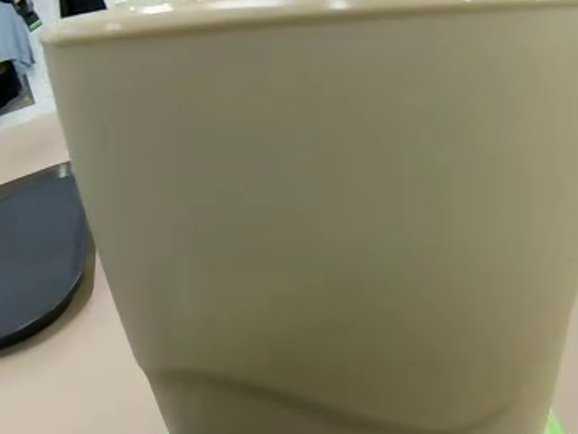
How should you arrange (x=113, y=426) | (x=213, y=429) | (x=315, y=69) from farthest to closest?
(x=113, y=426) → (x=213, y=429) → (x=315, y=69)

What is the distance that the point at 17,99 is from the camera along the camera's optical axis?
3.835 meters

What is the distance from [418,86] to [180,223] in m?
0.028

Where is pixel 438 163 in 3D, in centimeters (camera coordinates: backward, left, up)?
(-5.7, -1.4, 0.5)

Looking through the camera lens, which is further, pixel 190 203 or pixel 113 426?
pixel 113 426

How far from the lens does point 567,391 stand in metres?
0.227

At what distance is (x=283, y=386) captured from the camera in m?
0.071

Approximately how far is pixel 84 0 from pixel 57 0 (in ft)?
1.057

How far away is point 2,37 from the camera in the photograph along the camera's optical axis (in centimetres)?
341.7

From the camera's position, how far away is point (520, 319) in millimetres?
69

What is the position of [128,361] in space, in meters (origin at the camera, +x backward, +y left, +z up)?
(-0.326, 0.091, -0.080)

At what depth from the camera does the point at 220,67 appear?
5.5 centimetres

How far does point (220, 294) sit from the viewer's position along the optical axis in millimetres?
67

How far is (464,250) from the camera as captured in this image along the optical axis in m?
0.062

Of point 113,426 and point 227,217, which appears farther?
point 113,426

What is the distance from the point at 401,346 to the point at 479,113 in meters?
0.027

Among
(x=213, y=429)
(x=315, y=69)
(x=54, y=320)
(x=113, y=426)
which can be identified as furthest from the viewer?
(x=54, y=320)

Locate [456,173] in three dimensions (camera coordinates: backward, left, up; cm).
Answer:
(-5.8, -1.6, 0.4)

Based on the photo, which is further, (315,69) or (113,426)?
(113,426)

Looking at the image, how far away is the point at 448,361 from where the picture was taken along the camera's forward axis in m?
0.068

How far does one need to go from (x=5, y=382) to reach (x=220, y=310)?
1.058 feet

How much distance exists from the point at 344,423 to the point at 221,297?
2.2cm
